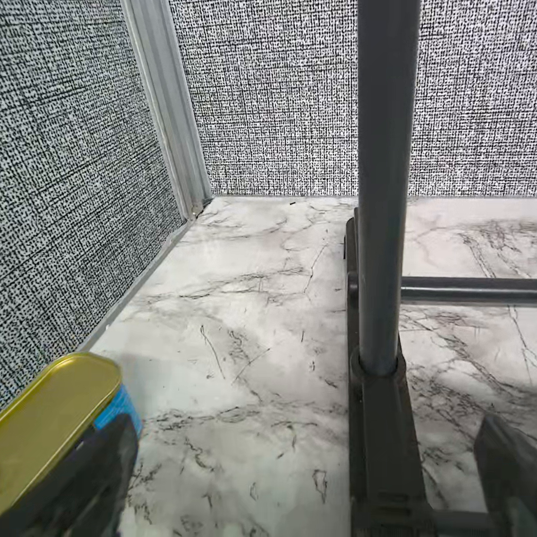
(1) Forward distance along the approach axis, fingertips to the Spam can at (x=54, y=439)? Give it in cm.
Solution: 4.3 centimeters
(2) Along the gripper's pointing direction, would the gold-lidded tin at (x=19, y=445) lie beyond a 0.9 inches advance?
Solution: yes
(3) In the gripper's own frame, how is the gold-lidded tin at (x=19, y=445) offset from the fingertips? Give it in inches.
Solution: 5.3 inches left, 2.8 inches down, 1.6 inches forward
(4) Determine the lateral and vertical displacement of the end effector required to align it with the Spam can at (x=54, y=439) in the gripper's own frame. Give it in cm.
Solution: 11.7 centimeters left, 6.7 centimeters down
